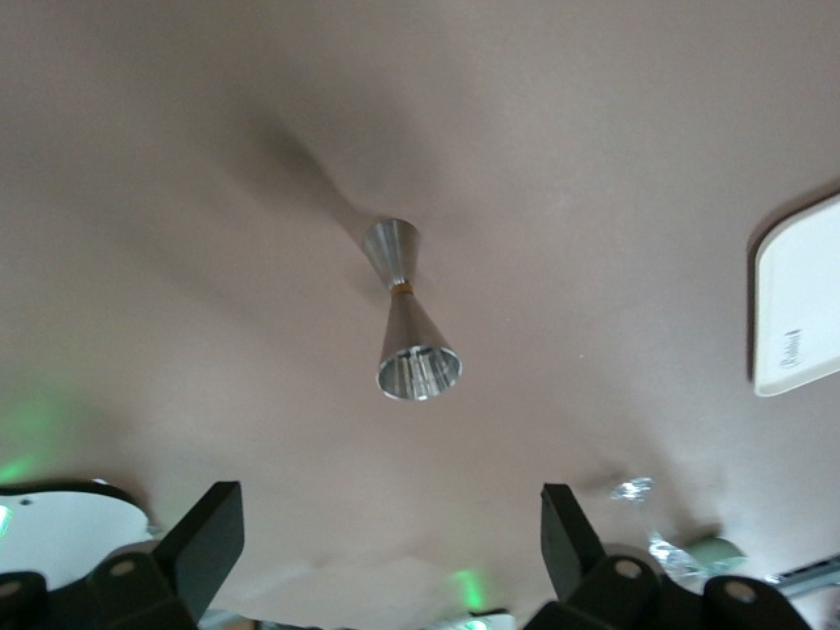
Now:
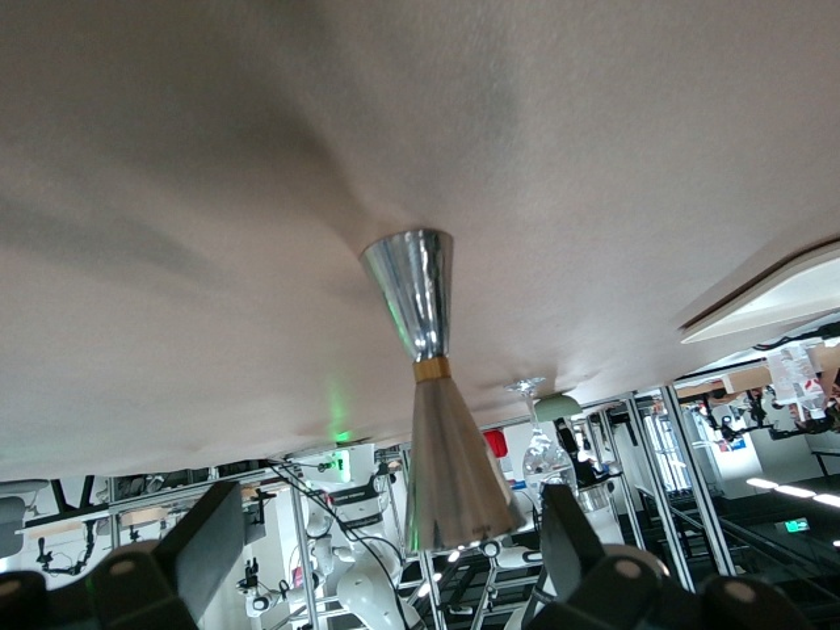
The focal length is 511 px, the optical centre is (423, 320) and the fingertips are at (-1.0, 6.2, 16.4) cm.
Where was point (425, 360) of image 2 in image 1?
[394, 287]
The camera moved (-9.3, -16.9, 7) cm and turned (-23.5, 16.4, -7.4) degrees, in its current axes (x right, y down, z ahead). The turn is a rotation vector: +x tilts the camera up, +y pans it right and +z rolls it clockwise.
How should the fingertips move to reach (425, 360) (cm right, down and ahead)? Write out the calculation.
Same point in image 1: (394, 287)
Lens distortion: small
Without the rotation = (394, 287) rotated by (23.5, -16.4, 7.4) degrees = (246, 31)
Shift in y = 31 - 360 = -329 px
Pixels from centre = 31 - 320 = -289 px
Depth = (focal length * move down - pixels from centre * move ahead) / shift = (511 * (-16.9) - (-289) * 7) / (-329) = (-8635.9 - (-2023)) / (-329) = -6612.9 / (-329) = 20.1 cm
Right of the camera = (x - centre x) * depth / focal length = (425 - 423) * 20.1 / 511 = 0.1 cm
Down from the camera = (y - centre y) * depth / focal length = (360 - 320) * 20.1 / 511 = 1.6 cm
From the fingertips = (right, down, depth) - fingertips = (0.1, 1.6, 20.1) - (-1.0, 6.2, 16.4) = (1.1, -4.6, 3.7) cm
Between the fingers? no
